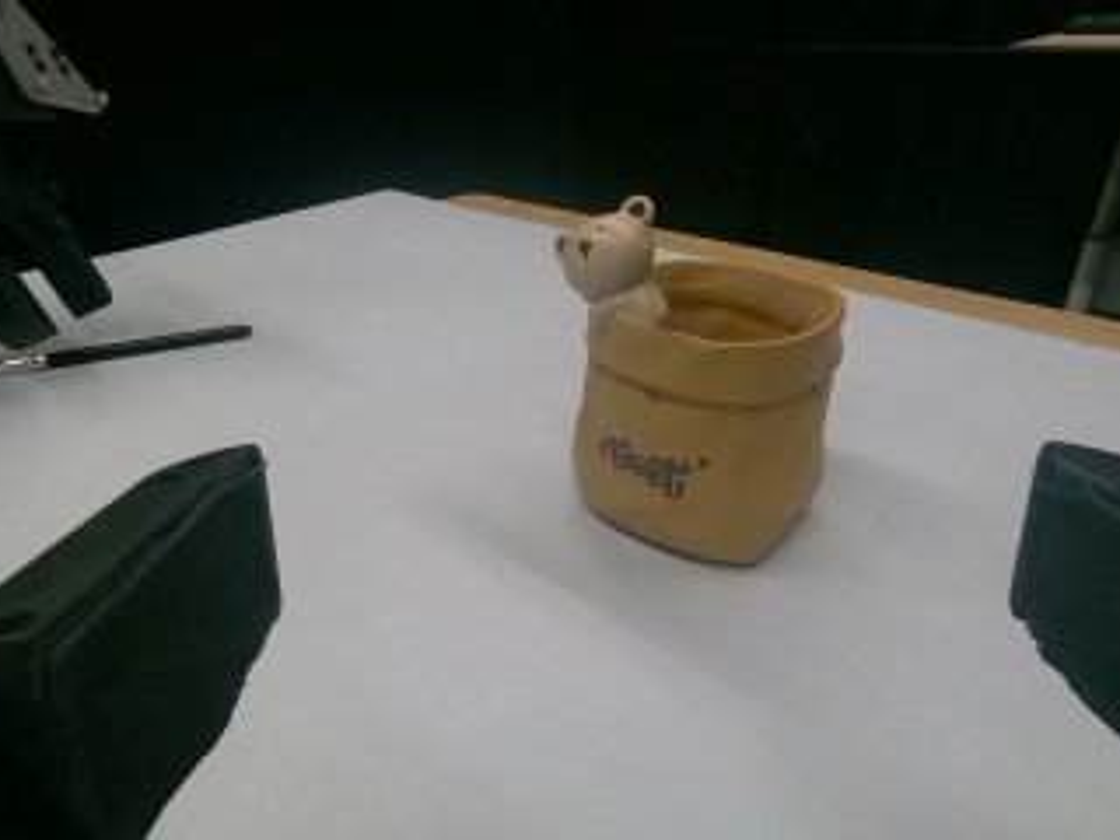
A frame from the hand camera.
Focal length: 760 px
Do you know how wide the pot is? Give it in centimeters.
7.4 cm

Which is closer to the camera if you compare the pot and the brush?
the pot

